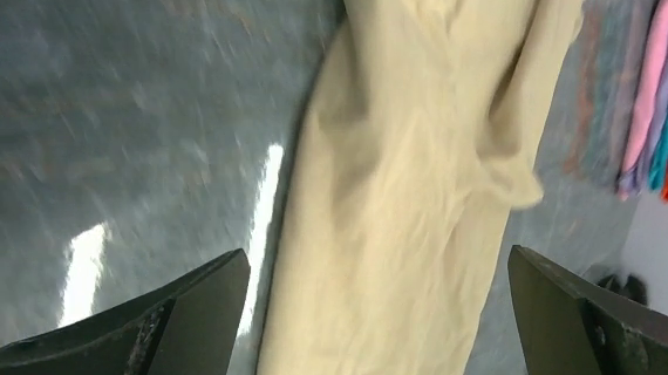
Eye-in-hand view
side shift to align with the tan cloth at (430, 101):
Right: 2.7 cm.
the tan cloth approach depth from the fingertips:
11.2 cm.
